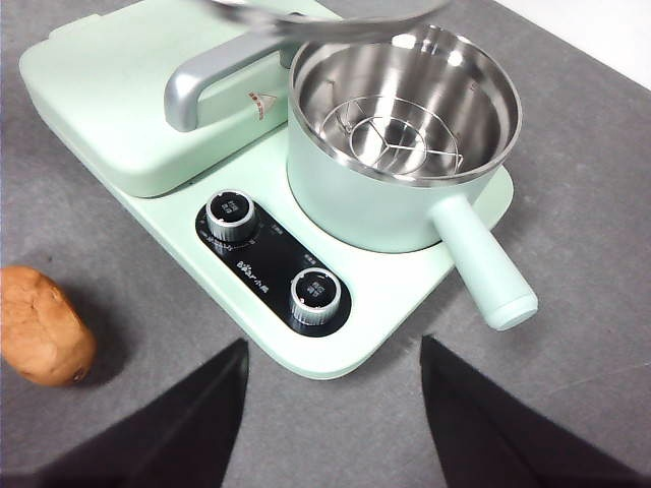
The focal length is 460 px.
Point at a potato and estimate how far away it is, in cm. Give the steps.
Location: (41, 325)
Opposite edges: (48, 277), (48, 385)
Size in pixels = 385 − 277 = 108 px
Actual size ≈ 7.2 cm
Distance from the camera = focal length × actual size ÷ size in pixels = 460 × 7.2 ÷ 108 = 30.7 cm
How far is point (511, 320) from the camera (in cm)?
25.9
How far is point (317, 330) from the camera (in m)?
0.303
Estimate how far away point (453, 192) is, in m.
0.285
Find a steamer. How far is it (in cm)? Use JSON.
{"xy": [402, 141], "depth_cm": 36.6}
